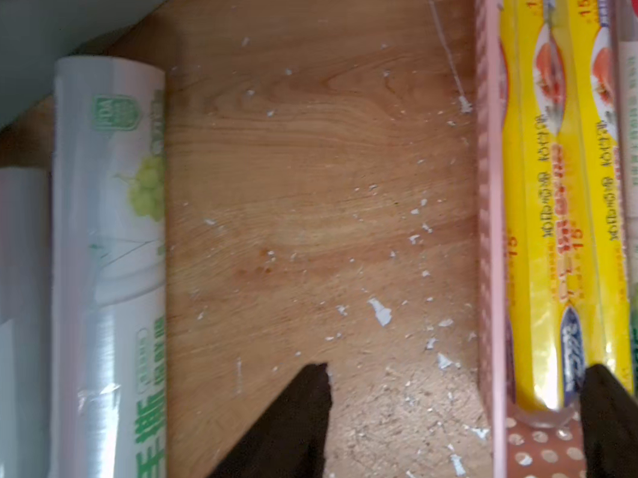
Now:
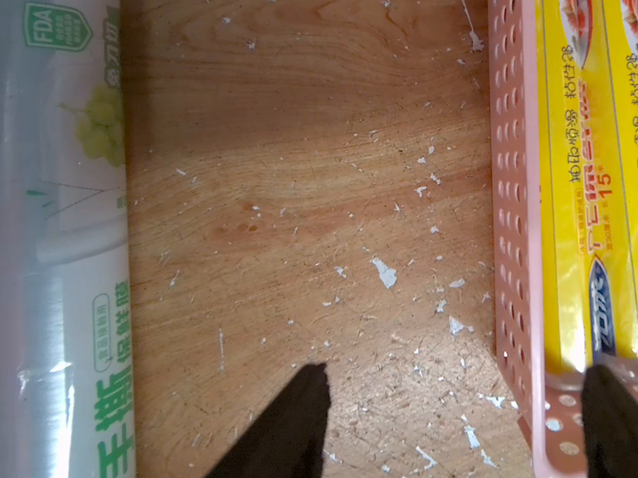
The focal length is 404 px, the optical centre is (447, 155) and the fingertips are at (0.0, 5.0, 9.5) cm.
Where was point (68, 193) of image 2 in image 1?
[120, 246]
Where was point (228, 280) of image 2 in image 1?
[246, 316]
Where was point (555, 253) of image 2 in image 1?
[529, 301]
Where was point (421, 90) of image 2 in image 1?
[415, 149]
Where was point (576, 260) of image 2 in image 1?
[549, 308]
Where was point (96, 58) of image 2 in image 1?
[144, 134]
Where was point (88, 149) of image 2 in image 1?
[136, 209]
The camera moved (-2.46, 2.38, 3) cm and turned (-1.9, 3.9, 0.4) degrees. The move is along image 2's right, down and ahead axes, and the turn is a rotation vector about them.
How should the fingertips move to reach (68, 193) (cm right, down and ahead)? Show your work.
In image 1: (120, 246)
Lens distortion: small, but non-square pixels can throw off triangulation
Depth by eye ≈ 17.1 cm
Right of the camera = (x - centre x) · depth / focal length = (68 - 447) · 17.1 / 404 = -16.0 cm
Down from the camera = (y - centre y) · depth / focal length = (193 - 155) · 17.1 / 404 = 1.6 cm
From the fingertips = (right, down, depth) - fingertips = (-16.0, 1.6, 17.1) - (0.0, 5.0, 9.5) = (-16.0, -3.4, 7.6) cm
Between the fingers? no
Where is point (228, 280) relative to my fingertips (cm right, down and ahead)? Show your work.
In image 1: (246, 316)
Lens distortion: small, but non-square pixels can throw off triangulation
Depth by eye ≈ 22.0 cm
Right of the camera ≈ -12.0 cm
Down from the camera ≈ 6.4 cm
From the fingertips = (right, down, depth) - fingertips = (-12.0, 6.4, 22.0) - (0.0, 5.0, 9.5) = (-12.0, 1.4, 12.5) cm
Between the fingers? no
